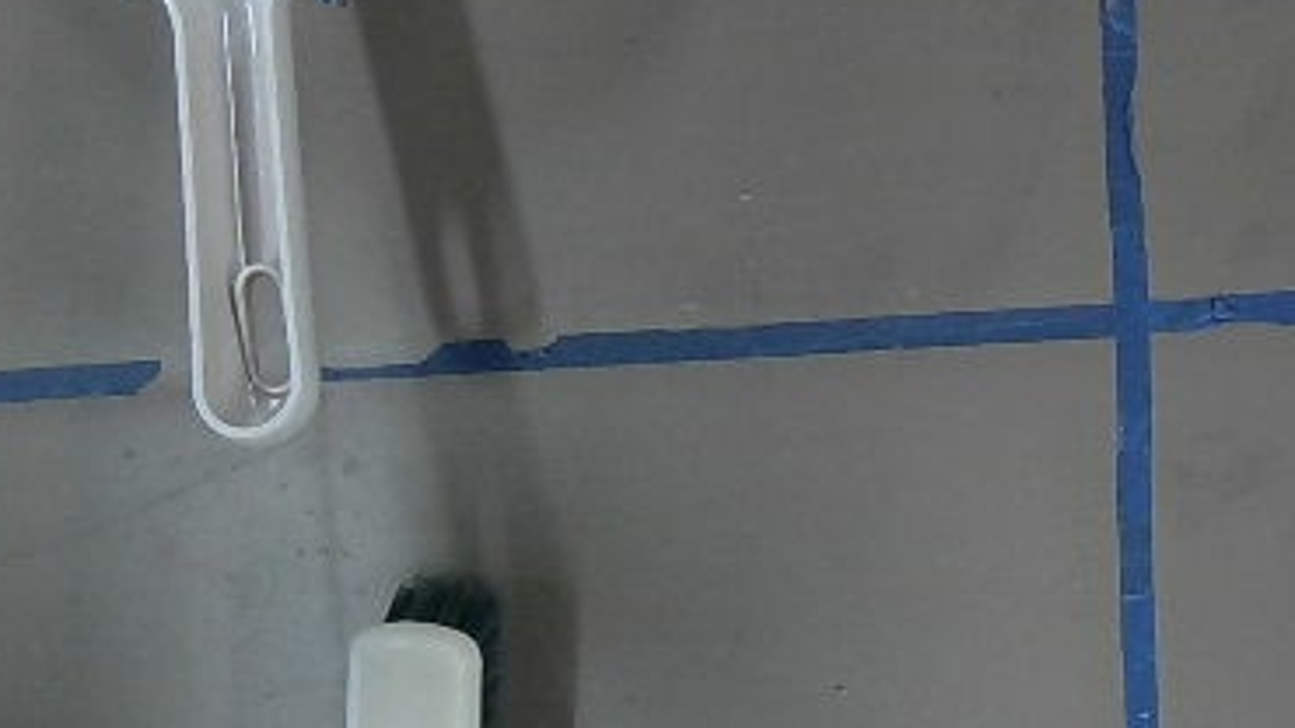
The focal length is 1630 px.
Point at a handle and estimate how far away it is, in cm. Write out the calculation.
Pixel: (243, 229)
Edge pixels: (186, 210), (298, 201)
Apparent span = sqrt((298 - 186)^2 + (210 - 201)^2) = 112 px
Actual span ≈ 2.9 cm
Depth = focal length * actual span / apparent span = 1630 * 2.9 / 112 = 42.2 cm
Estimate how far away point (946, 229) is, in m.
0.486
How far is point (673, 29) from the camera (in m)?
0.485
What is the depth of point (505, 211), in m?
0.497
